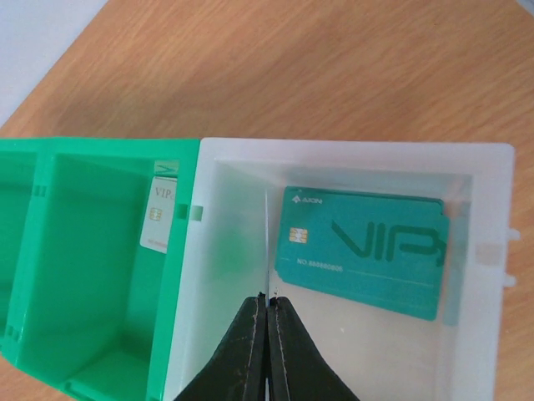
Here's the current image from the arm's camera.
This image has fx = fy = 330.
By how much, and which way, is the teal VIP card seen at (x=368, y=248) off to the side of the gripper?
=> right 5.5 centimeters
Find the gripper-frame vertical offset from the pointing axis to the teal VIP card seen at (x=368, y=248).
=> down 3.0 centimeters
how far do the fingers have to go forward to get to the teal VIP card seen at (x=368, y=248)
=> about 7.8 centimeters
